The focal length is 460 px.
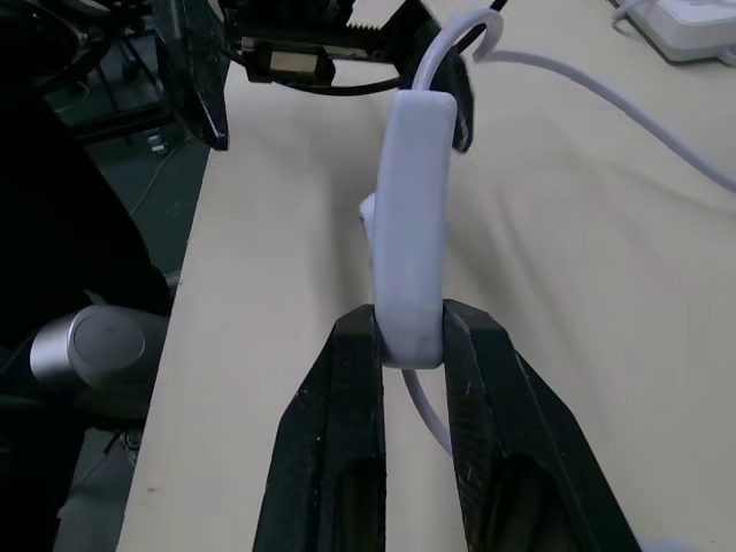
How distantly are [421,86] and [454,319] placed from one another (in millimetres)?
65

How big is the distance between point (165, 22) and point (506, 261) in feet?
0.603

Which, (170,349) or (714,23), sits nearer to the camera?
(170,349)

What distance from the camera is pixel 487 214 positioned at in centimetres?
26.0

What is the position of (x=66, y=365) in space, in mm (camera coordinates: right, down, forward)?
(-229, 69, 347)

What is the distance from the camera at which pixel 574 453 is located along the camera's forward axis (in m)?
0.060

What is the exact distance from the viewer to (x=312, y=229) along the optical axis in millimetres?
264

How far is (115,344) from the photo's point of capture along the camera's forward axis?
37.3 centimetres

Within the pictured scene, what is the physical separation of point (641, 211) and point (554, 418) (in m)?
0.229

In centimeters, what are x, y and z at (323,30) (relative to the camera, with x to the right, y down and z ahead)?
(-1.6, -10.4, 19.1)

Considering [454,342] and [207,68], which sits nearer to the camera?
[454,342]

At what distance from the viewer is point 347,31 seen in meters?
0.195

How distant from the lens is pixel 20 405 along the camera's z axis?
0.326 meters

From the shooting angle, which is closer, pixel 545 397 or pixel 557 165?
pixel 545 397

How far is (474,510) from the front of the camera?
7.0cm

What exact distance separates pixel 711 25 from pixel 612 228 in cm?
20.0

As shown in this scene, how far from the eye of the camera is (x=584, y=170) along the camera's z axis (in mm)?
269
